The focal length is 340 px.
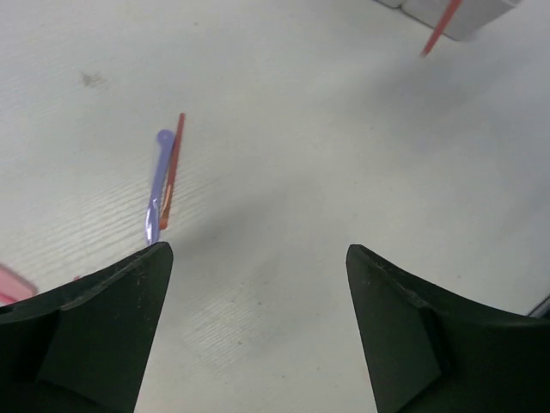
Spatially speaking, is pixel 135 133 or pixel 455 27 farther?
pixel 455 27

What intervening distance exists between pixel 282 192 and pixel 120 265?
225 millimetres

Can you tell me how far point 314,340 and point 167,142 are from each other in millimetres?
232

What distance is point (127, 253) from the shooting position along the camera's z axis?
0.283 metres

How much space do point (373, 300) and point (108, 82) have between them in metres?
0.283

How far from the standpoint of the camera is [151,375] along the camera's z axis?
28.3cm

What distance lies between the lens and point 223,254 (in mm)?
306

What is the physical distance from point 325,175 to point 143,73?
0.193 meters

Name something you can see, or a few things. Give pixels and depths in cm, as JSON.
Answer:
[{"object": "orange pencil", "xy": [173, 168], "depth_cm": 29.6}, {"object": "purple pencil", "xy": [156, 185], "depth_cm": 29.1}]

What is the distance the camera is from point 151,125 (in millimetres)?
294

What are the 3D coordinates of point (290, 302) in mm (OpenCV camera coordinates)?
(18, 86, 321)

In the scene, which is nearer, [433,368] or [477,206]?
[433,368]

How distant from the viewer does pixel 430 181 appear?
1.229ft

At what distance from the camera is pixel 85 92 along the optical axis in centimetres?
28.0

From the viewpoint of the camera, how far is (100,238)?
0.277 m

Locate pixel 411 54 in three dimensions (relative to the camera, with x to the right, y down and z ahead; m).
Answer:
(0.159, -0.179, 0.377)

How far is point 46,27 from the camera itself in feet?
0.902

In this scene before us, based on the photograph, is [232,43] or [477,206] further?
[477,206]
